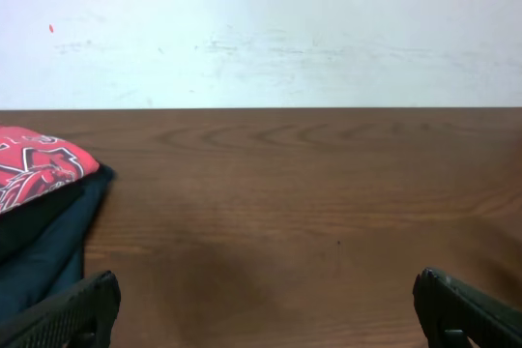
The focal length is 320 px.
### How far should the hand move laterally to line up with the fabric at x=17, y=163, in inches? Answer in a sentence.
I need to move sideways to line up with the fabric at x=17, y=163, and the move is 11.6 inches to the left.

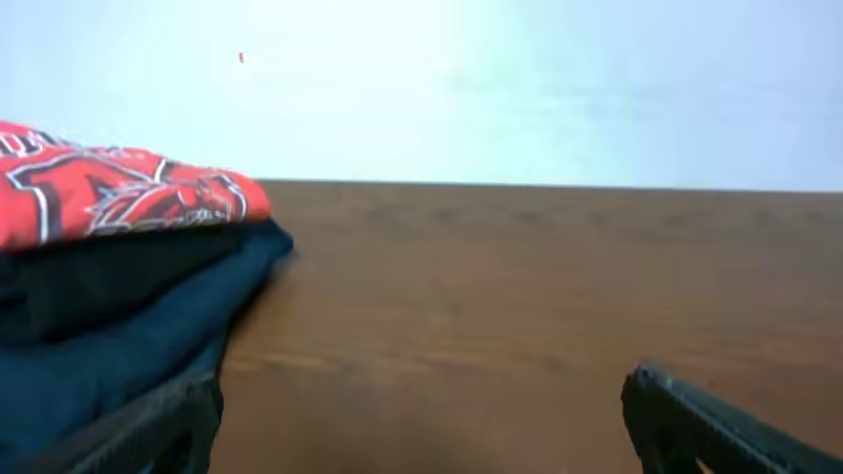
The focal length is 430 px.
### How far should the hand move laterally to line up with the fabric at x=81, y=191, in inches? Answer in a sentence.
I need to move sideways to line up with the fabric at x=81, y=191, and the move is 8.0 inches to the left.

